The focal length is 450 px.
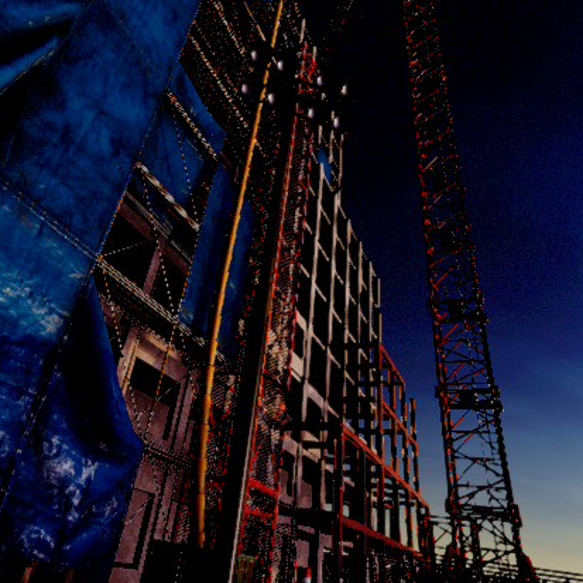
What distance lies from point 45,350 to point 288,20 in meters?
45.1

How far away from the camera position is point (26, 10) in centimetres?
1035

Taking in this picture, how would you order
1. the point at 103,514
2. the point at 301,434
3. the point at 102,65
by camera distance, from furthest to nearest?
the point at 301,434 > the point at 102,65 > the point at 103,514

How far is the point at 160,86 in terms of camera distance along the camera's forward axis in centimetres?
1596

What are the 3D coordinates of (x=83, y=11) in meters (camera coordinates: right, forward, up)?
(-6.45, 12.66, 8.70)

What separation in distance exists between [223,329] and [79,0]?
12477mm

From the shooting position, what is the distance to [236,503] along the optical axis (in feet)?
21.7

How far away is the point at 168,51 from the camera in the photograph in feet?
54.8

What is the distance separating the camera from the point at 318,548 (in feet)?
95.8

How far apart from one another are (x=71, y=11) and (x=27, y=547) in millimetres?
13795

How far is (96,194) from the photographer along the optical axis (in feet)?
41.3

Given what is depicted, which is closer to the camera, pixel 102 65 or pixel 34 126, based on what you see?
pixel 34 126

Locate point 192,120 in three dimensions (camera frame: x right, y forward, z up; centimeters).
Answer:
(-413, 1780, 713)

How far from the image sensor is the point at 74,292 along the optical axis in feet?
38.0

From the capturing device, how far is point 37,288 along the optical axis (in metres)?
10.6

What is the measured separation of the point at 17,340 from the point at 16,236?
2.45 meters

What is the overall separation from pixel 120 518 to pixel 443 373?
1928 cm

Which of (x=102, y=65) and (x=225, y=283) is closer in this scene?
(x=102, y=65)

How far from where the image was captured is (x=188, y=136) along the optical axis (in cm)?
1816

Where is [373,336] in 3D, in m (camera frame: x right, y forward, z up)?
(8.68, 51.31, -4.62)

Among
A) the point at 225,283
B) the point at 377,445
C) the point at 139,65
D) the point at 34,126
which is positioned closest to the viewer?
the point at 34,126

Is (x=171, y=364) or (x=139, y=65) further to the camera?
(x=171, y=364)

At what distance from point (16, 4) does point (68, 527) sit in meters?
12.9
